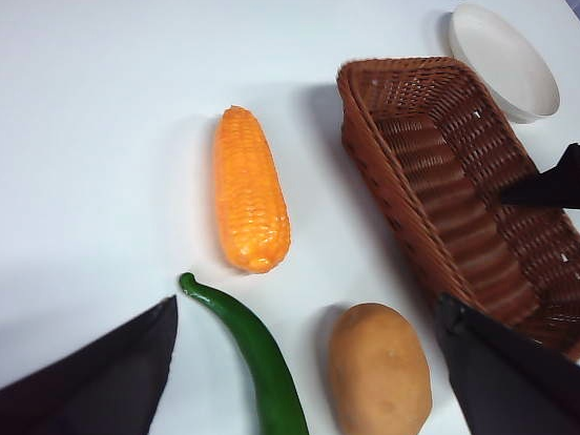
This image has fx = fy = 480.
How far from the camera would you say the surface at column 115, row 71 is (millimeters)? Format: JSON
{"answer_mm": 379}
Estimate depth: the surface at column 460, row 68. In millimeters, please. Format: JSON
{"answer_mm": 460}
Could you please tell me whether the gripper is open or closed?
It is open.
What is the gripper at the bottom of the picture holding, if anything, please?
Nothing.
Can you tell me whether the corn at column 249, row 188 or the white bowl at column 504, row 62 is closer to the camera? Format: JSON
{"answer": "corn"}
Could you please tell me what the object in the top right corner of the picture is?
It is a white bowl or dish.
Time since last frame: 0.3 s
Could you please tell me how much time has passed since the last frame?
0.3 s
